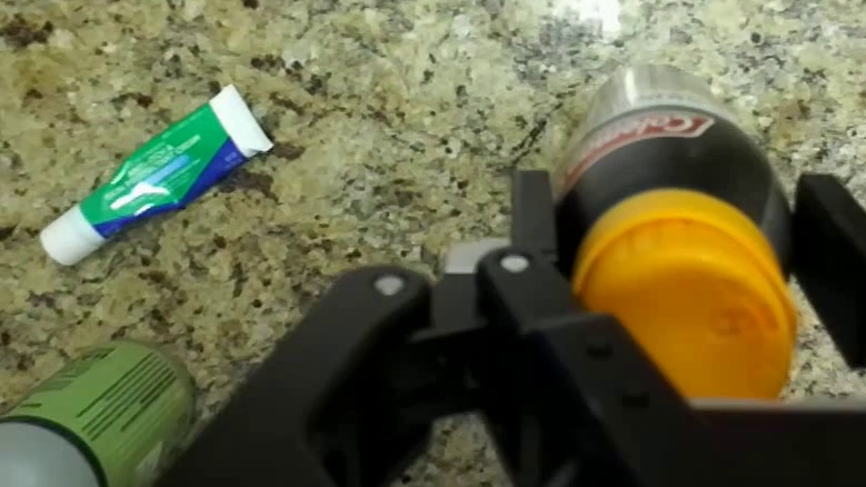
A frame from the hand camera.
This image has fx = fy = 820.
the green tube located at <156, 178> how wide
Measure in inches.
Around 1.3 in, I'd say.
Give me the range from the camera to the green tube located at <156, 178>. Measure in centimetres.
Looks like 39.8 cm.
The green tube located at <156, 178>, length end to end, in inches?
Looks like 4.6 in.
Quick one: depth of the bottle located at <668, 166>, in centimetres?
Maybe 15.0 cm.
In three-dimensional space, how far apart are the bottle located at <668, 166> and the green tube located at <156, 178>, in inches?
The distance is about 12.8 in.
